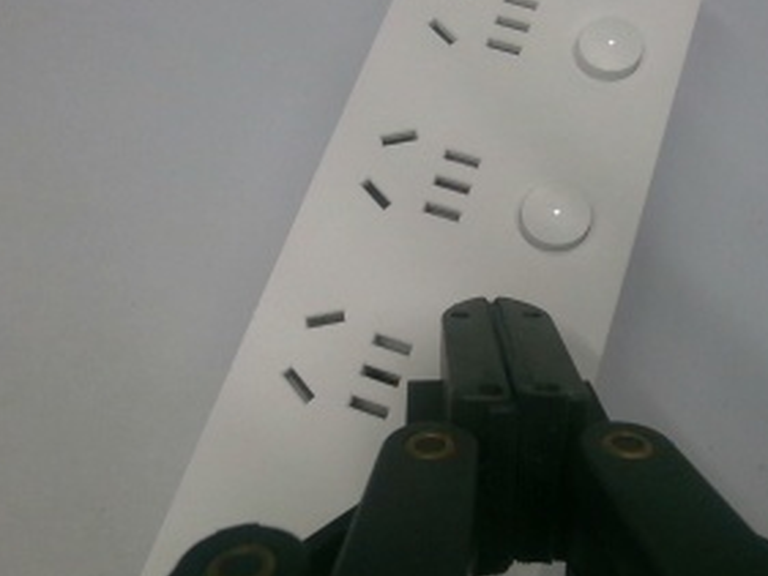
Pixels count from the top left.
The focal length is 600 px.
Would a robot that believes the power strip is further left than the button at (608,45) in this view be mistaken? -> no
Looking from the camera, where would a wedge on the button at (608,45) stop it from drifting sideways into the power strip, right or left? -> left
